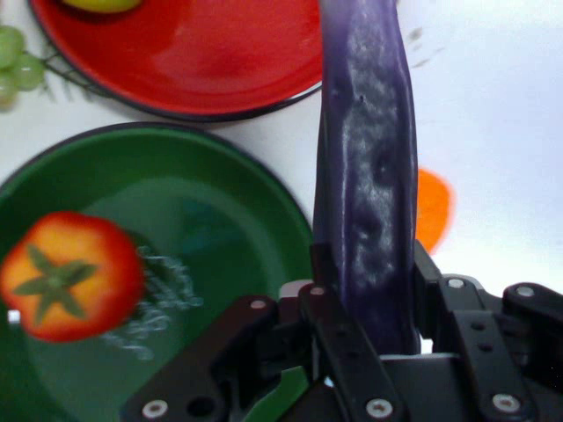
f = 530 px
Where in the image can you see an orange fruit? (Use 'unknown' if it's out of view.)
(434,206)

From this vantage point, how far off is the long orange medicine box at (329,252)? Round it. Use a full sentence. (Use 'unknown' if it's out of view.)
unknown

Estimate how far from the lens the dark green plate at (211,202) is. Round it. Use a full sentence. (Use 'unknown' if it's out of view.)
The depth of the dark green plate at (211,202) is 34 cm.

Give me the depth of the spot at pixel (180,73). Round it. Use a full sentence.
Looking through the camera, the spot at pixel (180,73) is about 34 cm away.

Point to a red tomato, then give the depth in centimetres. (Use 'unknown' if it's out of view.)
(70,273), 28 cm

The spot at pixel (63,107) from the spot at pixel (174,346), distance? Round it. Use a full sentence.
The distance separating the spot at pixel (63,107) and the spot at pixel (174,346) is roughly 17 cm.

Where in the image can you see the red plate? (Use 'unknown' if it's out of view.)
(202,61)

